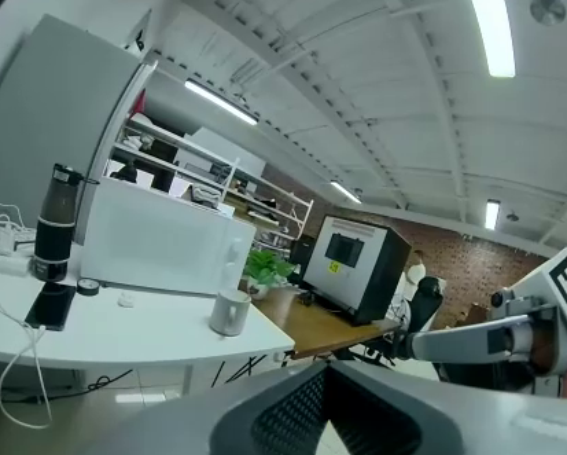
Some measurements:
camera range to point (262, 205): 12.8 ft
camera range to point (342, 323): 2.7 ft
camera range to point (372, 118): 8.6 ft
camera range to point (267, 84): 9.1 ft
camera range to point (390, 216): 15.5 ft
